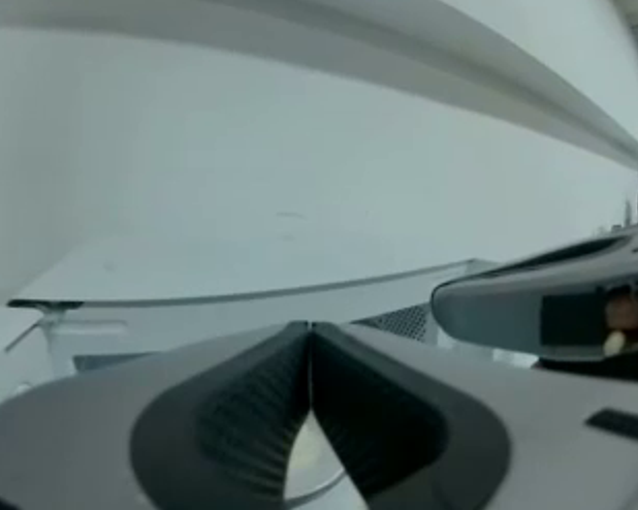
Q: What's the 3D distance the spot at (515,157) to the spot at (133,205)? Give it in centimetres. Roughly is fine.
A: Close to 106cm.
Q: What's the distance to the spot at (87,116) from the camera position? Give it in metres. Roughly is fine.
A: The depth is 0.37m.
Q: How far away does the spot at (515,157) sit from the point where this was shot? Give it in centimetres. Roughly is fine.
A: Depth: 89cm.
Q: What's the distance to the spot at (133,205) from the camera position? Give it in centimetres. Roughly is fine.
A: Roughly 43cm.
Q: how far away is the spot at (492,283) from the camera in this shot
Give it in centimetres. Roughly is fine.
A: 12cm.
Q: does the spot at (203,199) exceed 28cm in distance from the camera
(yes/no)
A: yes
